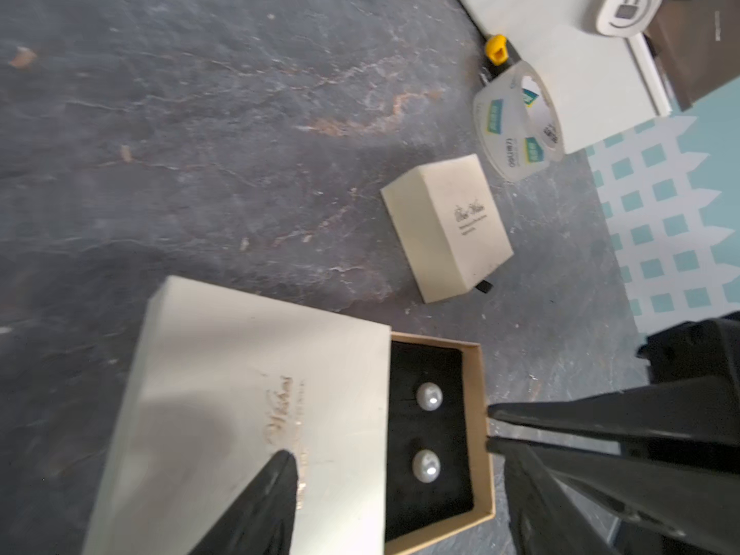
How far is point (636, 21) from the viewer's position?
0.32 m

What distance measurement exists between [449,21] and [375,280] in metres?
0.30

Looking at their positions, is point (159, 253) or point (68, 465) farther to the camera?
point (159, 253)

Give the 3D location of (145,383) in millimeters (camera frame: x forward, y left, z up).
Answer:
(102, 62, -28)

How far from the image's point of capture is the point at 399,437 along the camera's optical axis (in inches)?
6.69

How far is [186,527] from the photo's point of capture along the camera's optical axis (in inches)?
3.99

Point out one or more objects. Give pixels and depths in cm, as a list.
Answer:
- earrings [429,397]: 18.0 cm
- jewelry box [221,382]: 11.5 cm
- grey table [169,135]: 15.7 cm
- drawer [440,531]: 16.2 cm

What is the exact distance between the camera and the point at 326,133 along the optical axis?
0.700ft

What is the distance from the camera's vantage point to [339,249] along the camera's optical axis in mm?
200

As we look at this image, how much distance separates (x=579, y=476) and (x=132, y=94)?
22.1 cm

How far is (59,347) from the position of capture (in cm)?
12.1

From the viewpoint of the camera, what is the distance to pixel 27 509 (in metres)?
0.11

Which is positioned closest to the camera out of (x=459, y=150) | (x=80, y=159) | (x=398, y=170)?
(x=80, y=159)

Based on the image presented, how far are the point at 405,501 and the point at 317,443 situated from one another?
6.4cm

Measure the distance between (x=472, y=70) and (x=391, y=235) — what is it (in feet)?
0.82

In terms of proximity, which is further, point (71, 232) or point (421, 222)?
point (421, 222)

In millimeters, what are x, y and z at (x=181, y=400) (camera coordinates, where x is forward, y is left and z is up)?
(107, 55, -34)

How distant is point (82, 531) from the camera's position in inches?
4.53
